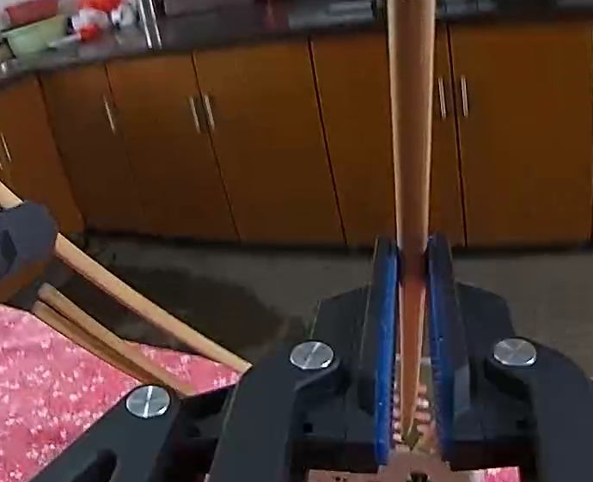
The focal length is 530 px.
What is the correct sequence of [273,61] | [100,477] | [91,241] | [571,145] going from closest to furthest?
[100,477] → [571,145] → [273,61] → [91,241]

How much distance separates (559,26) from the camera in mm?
1111

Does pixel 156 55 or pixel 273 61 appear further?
pixel 156 55

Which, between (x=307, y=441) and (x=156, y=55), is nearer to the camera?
(x=307, y=441)

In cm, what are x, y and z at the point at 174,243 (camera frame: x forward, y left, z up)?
(207.7, 48.5, -2.5)

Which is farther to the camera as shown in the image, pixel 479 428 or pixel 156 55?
pixel 156 55

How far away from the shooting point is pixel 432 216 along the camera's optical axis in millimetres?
1547

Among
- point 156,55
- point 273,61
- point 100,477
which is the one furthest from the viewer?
point 156,55

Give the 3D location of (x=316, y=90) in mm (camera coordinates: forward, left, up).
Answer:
(1448, -52, 419)

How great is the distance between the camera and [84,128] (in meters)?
1.88

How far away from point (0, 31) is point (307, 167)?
5.798 feet

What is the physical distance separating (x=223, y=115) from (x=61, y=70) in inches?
28.52

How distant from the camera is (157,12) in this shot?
206.1cm

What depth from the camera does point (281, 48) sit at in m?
1.42

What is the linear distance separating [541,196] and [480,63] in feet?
1.42

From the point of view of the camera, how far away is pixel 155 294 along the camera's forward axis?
182.3 centimetres

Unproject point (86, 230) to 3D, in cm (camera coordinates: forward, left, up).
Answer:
(220.0, 91.9, 0.4)

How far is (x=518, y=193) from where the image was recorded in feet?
4.62

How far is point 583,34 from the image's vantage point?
109.9 centimetres

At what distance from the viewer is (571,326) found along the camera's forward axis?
124.5cm

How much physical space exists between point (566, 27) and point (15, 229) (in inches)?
51.99

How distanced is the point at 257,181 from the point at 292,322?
46.3 cm

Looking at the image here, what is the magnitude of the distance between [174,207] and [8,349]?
1348 millimetres
